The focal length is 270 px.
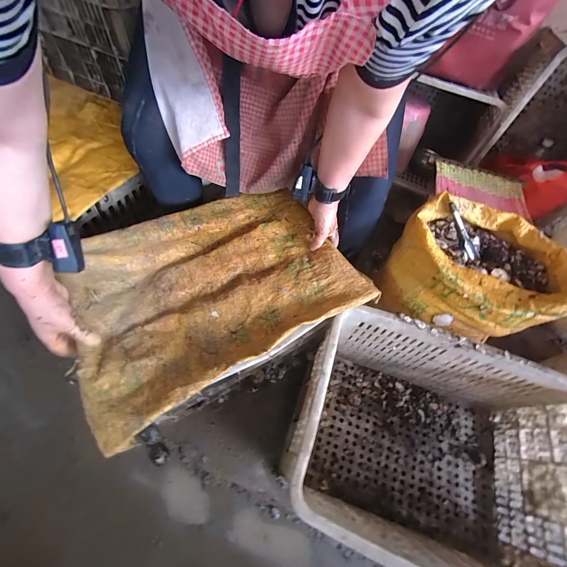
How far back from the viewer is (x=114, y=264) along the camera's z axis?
0.548 meters

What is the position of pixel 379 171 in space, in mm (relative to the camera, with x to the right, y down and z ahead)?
(168, -197, 473)

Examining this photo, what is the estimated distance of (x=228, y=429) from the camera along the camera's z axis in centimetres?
68.4

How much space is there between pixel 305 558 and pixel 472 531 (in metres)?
0.387

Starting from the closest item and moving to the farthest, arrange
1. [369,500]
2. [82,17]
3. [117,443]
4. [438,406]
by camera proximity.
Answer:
[117,443], [82,17], [369,500], [438,406]

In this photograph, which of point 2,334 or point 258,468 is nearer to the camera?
point 258,468

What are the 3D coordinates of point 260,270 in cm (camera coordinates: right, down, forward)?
(-5.2, -2.9, 59.5)

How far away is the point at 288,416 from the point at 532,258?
708 millimetres

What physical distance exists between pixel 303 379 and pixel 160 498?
16.72 inches

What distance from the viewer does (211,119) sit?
0.479m

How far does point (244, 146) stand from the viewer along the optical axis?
22.86 inches

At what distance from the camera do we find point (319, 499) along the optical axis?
50.5 centimetres

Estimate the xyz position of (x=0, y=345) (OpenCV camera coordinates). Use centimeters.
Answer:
(-80.8, 17.8, 76.8)

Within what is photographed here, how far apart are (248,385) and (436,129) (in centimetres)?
121.5

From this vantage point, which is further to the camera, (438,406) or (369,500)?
(438,406)

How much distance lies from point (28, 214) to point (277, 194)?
0.472m

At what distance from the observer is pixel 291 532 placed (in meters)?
0.600

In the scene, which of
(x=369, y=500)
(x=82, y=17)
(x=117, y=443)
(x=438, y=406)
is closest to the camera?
(x=117, y=443)

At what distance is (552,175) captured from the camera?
2.803 ft

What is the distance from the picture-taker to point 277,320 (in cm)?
53.1

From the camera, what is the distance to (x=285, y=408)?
0.712 metres

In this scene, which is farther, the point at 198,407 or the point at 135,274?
the point at 198,407

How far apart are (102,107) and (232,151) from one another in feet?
1.484
